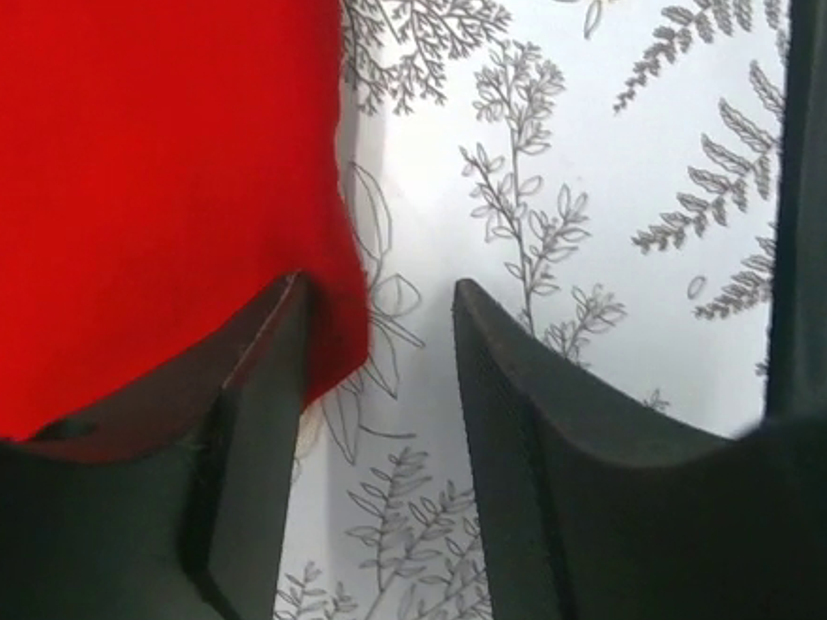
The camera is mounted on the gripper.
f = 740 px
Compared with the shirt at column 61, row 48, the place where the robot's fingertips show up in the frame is lower.
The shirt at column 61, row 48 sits 7.9 centimetres from the gripper's fingertips.
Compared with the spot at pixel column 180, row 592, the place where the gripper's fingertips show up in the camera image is higher.
